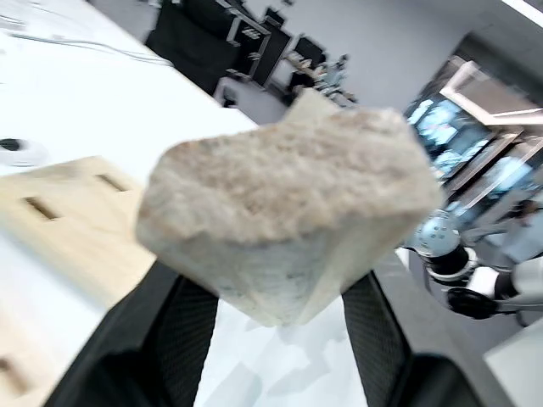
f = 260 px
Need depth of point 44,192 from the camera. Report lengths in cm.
27.0cm.

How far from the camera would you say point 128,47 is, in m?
0.758m.

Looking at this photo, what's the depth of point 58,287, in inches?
9.0in.

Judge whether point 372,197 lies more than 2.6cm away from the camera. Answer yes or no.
Yes.

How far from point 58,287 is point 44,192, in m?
0.110m.

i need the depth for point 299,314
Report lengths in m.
0.099m.

